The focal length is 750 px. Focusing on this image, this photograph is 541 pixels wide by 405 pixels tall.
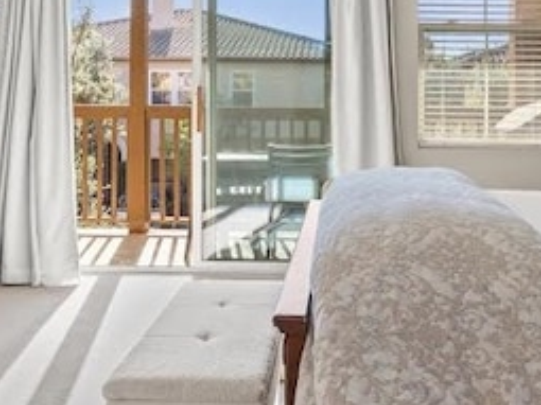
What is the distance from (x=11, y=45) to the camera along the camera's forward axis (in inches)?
179

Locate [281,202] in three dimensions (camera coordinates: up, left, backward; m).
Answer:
(0.01, -0.07, -4.76)

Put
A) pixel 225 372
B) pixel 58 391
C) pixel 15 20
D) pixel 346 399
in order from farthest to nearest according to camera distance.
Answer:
pixel 15 20 > pixel 58 391 > pixel 225 372 > pixel 346 399

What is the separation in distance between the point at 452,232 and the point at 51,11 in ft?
11.7

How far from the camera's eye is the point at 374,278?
1581 mm

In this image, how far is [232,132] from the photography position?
15.4ft

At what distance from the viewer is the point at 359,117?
14.5 feet

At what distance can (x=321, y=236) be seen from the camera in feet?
6.32

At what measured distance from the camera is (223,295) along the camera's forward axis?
261 cm

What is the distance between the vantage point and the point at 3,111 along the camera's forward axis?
4.58 meters

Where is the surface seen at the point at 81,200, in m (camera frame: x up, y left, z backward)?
(0.04, 1.65, -6.73)

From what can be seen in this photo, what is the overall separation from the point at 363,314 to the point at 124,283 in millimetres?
3274

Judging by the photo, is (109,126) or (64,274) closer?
(64,274)

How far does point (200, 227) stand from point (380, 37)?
1.64 meters

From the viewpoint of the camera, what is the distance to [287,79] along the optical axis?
181 inches

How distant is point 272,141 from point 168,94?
7.59 feet

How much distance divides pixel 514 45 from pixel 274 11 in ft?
4.92

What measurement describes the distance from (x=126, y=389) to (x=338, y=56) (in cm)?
289

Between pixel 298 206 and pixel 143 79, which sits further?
pixel 143 79

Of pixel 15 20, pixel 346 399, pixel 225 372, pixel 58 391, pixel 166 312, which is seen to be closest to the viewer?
pixel 346 399

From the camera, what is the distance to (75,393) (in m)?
3.03

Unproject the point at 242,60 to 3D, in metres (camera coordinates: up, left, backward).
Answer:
(0.89, 0.17, -4.60)

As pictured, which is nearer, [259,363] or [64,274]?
[259,363]
